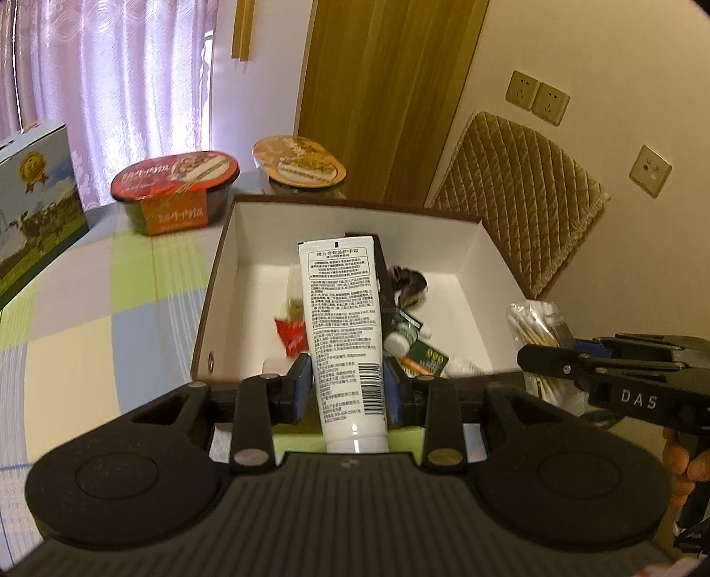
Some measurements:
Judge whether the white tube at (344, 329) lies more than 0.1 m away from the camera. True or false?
true
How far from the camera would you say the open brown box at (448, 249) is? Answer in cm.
46.6 cm
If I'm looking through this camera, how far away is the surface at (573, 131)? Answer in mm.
579 mm
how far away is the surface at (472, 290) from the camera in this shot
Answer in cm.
46.0 cm
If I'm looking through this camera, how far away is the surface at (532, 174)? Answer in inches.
26.2 in
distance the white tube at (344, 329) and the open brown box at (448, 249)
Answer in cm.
34.9 cm
